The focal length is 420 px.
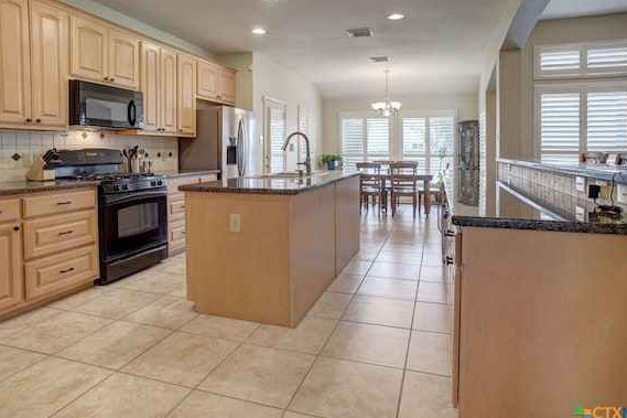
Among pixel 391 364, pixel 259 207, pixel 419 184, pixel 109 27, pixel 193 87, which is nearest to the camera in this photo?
pixel 391 364

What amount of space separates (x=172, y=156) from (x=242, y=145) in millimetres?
892

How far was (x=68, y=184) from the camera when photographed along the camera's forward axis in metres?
3.10

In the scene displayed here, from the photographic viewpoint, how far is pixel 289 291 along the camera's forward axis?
2641 millimetres

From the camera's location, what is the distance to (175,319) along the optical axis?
279cm

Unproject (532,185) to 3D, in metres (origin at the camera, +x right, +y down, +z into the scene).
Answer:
(1.54, -0.16, 2.91)

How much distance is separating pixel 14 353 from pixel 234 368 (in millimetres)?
1250

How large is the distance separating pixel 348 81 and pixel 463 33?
341 cm

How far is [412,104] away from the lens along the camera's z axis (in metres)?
9.05

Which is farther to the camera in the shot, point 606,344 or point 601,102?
point 601,102

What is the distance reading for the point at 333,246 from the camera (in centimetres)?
358

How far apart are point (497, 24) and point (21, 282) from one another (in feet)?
16.6

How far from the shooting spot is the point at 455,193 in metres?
2.84

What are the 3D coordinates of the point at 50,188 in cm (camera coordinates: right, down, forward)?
(-187, -15, 296)

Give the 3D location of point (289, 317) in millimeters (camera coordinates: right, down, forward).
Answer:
(-154, 684, 2655)

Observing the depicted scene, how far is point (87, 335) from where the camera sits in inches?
99.7

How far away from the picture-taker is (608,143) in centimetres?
497

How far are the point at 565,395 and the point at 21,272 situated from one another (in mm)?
3161

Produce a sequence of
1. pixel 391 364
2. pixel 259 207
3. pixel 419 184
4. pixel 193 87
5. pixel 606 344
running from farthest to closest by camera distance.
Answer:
pixel 419 184
pixel 193 87
pixel 259 207
pixel 391 364
pixel 606 344

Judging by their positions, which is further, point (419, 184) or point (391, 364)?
point (419, 184)

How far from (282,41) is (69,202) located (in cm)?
336

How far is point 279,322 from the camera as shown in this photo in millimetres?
2681

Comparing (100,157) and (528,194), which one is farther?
(100,157)
